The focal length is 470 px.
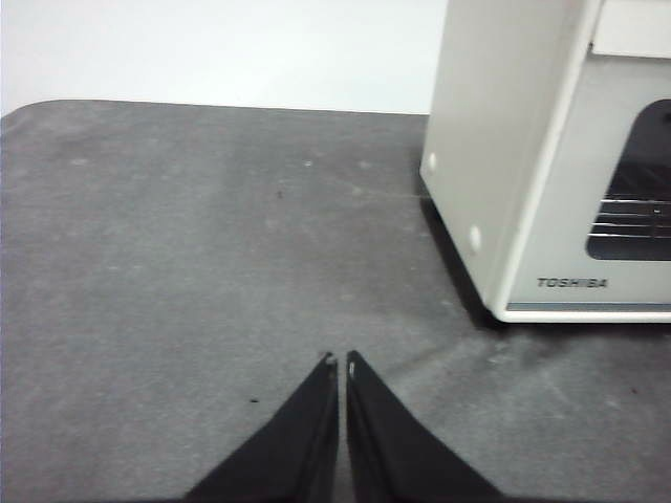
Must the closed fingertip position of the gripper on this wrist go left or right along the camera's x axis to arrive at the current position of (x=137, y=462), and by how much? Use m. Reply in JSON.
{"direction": "left", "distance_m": 0.096}

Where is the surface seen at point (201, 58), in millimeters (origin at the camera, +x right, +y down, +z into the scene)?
(-187, -257, 634)

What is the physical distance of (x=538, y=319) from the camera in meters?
0.280

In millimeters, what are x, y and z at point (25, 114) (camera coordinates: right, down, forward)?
(-396, -171, 595)

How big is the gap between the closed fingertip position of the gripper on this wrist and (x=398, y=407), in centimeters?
3.6

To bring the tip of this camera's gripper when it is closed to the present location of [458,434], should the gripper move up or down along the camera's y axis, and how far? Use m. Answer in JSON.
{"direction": "down", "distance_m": 0.063}

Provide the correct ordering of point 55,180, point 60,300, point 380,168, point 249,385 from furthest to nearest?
point 380,168 → point 55,180 → point 60,300 → point 249,385

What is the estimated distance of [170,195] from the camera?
43.9cm

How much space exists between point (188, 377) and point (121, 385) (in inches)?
1.35

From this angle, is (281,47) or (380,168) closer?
(380,168)

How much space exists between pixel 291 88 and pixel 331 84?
5.6cm

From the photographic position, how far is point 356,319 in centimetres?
31.2

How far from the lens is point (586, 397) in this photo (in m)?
0.269

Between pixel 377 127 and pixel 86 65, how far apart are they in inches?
15.40

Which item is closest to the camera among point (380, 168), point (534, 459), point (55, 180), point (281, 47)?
point (534, 459)

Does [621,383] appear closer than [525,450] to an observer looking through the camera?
No

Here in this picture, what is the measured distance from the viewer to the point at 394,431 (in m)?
0.081

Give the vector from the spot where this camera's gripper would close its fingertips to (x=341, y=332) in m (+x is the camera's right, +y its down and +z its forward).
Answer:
(-0.002, 0.021, 0.177)

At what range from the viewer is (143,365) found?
269 mm

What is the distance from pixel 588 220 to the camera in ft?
0.812

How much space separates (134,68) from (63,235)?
1.162 ft

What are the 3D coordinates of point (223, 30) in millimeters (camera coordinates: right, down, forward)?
(-154, -286, 617)

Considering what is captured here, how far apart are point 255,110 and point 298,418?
628 millimetres

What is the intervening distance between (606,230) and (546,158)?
0.195 ft

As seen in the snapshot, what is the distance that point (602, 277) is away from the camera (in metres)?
0.270

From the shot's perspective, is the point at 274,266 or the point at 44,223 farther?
the point at 44,223

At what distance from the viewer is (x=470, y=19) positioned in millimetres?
319
